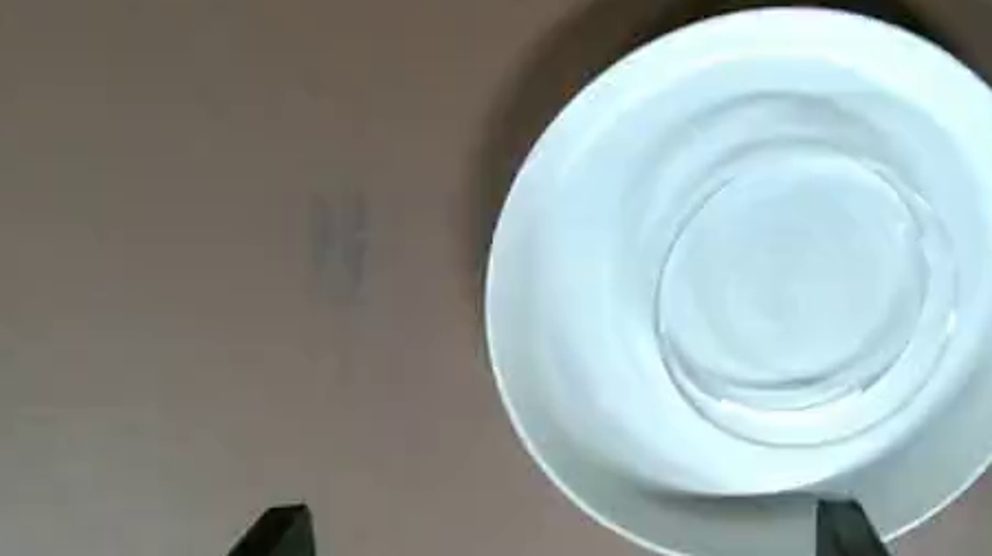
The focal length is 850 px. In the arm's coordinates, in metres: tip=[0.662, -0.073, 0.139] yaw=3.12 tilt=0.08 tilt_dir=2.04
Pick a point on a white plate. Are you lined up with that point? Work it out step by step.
White plate: pixel (775, 295)
Where the gripper would land: (578, 309)
Offset right in the picture ≈ 0.065 m
Offset up in the picture ≈ 0.001 m
Picture right, in the arm's axes = (cos(yaw), sin(yaw)) = (cos(3.12), sin(3.12)) = (-1.000, 0.022)
Picture up, in the arm's axes = (-sin(yaw), cos(yaw)) = (-0.022, -1.000)
Move = offset right * picture right + offset up * picture up = 0.065 * (-1.000, 0.022) + 0.001 * (-0.022, -1.000) = (-0.065, 0.000) m
Goal = tip + move = (0.662, -0.073) + (-0.065, 0.000) = (0.597, -0.073) m
Length of the move = sqrt((-0.065)^2 + 0.000^2) = 0.065 m
Lined up (within 0.02 m)? 0.065 >= 0.02, so no
